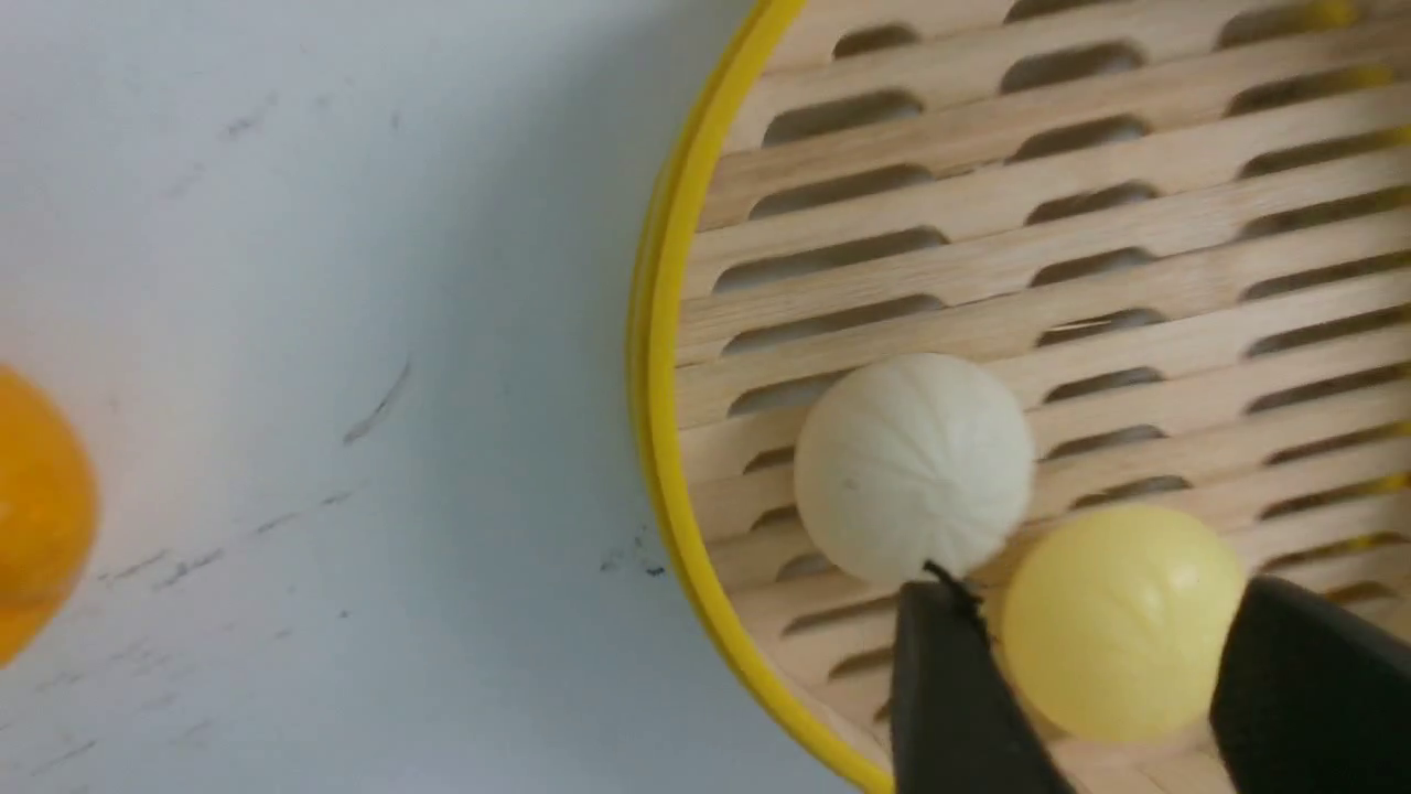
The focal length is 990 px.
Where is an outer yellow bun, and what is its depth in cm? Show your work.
Location: (1129, 582)
Edge pixels: (1082, 736), (1151, 506)
Size in the image = √((1151 - 1082)² + (736 - 506)²) = 240 px
True size ≈ 5.7 cm
Depth = focal length × true size / size in the image = 990 × 5.7 / 240 = 23.5 cm
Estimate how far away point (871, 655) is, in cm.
25.6
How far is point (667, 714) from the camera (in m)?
0.28
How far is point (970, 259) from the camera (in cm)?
25.0
